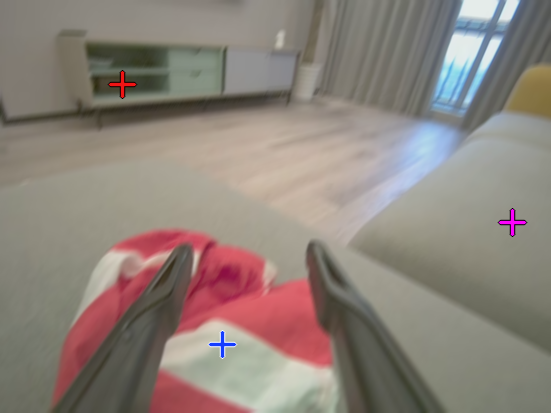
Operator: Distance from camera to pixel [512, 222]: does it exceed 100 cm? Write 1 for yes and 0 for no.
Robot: 0
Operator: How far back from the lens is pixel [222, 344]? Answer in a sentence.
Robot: The z-distance from the camera to pixel [222, 344] is 15.1 cm.
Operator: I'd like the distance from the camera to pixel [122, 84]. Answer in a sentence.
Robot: Pixel [122, 84] sits 183.4 cm from the camera.
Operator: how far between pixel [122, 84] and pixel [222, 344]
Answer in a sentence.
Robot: The vector from pixel [122, 84] to pixel [222, 344] has a length of 214.4 cm.
